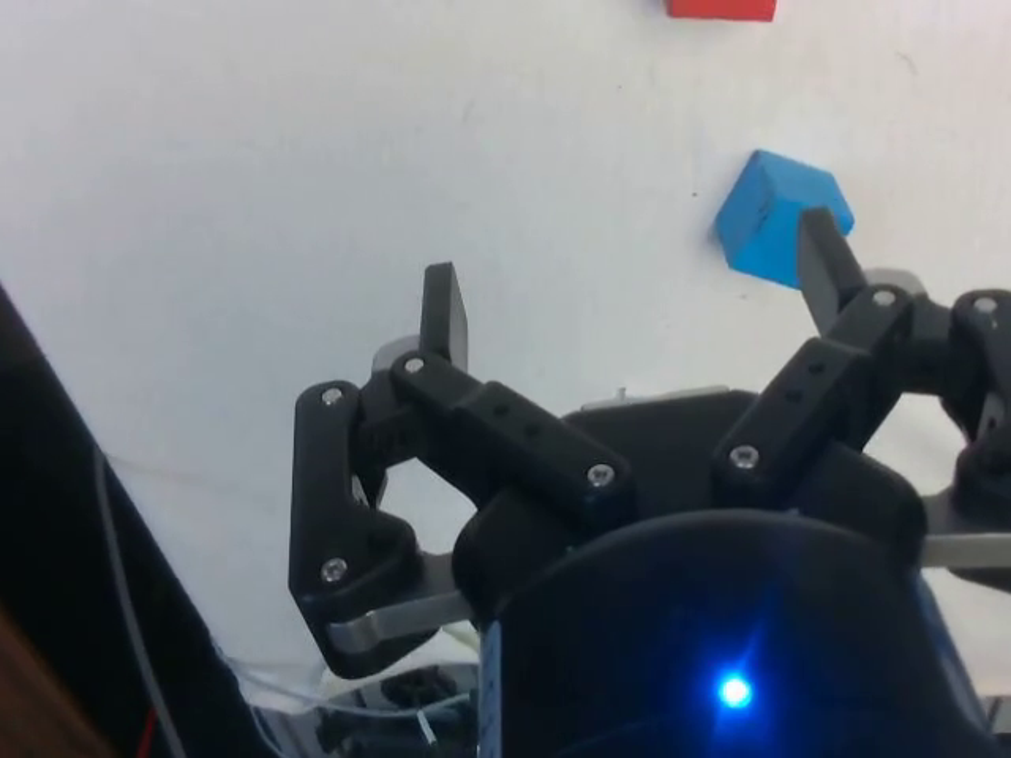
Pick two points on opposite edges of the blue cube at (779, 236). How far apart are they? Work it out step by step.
True size ≈ 6.9 cm
Endpoints: (765, 279), (803, 165)
Size in the image = √((803 − 765)² + (279 − 165)²) = 120 px
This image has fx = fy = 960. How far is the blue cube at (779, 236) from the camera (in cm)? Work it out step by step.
Depth = focal length × true size / size in the image = 960 × 6.9 / 120 = 55.2 cm
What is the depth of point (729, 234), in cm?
53.8
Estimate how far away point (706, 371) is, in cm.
64.0
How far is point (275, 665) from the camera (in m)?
0.879
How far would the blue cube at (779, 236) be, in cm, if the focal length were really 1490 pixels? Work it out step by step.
Depth = focal length × true size / size in the image = 1490 × 6.9 / 120 = 85.7 cm
